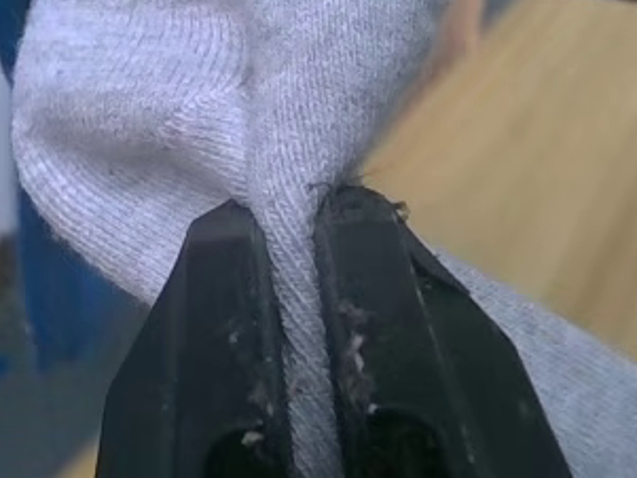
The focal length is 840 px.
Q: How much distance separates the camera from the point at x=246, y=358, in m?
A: approximately 0.071 m
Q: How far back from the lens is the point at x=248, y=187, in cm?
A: approximately 9.8 cm
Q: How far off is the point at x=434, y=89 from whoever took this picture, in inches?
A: approximately 17.8 in
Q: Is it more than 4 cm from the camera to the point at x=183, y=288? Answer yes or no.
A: yes
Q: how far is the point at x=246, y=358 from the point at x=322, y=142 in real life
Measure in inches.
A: approximately 1.3 in
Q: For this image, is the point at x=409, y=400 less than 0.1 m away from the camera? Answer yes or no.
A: yes
